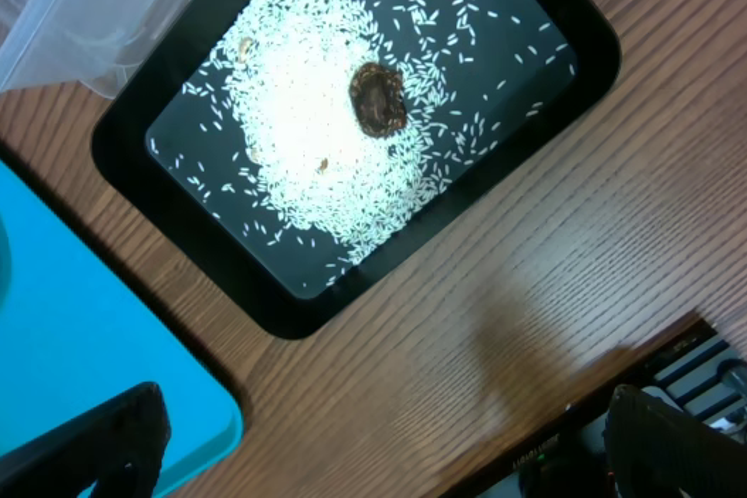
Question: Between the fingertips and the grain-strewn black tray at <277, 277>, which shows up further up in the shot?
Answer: The grain-strewn black tray at <277, 277>

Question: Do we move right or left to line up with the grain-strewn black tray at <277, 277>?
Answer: Left

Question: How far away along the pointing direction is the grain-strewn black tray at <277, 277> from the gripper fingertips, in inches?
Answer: Approximately 9.0 in

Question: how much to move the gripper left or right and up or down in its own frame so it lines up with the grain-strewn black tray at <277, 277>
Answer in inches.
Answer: Left by 3.2 in, then down by 3.8 in

